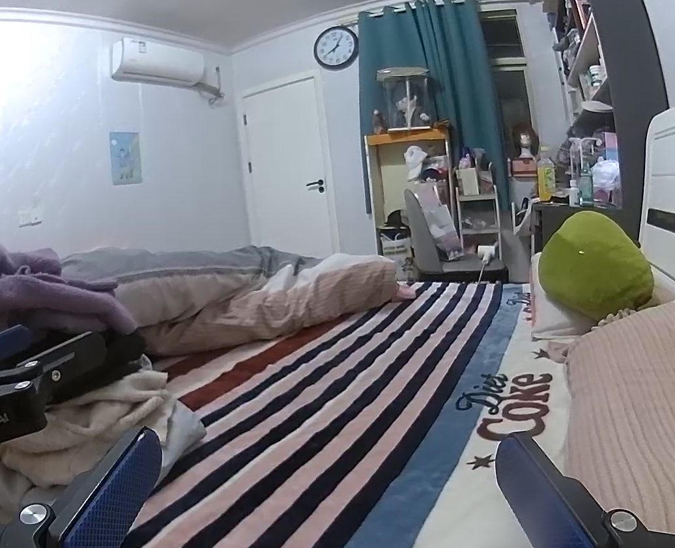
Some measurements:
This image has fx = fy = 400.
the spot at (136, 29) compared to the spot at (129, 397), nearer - The spot at (129, 397)
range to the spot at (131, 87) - 2.7 m
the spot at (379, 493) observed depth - 0.4 m
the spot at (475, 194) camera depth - 2.8 m
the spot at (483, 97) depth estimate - 2.7 m
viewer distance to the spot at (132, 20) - 2.5 m
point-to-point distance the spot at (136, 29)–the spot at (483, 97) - 2.9 m
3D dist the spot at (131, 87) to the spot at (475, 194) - 2.8 m
